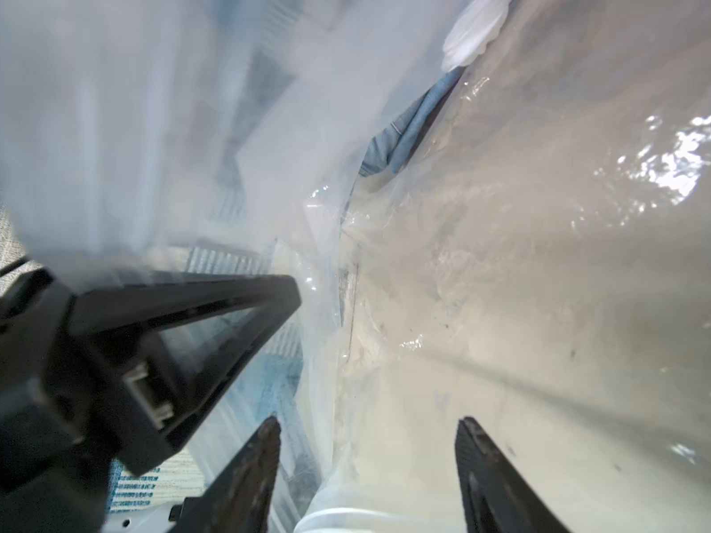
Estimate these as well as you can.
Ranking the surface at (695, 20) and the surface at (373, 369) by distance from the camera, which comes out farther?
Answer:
The surface at (373, 369).
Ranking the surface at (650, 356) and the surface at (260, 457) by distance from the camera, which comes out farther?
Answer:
The surface at (650, 356).
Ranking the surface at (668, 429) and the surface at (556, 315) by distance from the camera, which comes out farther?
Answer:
The surface at (556, 315).
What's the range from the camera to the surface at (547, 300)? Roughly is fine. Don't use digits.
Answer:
Eighteen centimetres.
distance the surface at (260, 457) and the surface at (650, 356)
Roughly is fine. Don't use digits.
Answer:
Sixteen centimetres.
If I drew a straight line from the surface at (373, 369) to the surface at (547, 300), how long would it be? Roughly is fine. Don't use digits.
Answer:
Twenty-one centimetres.
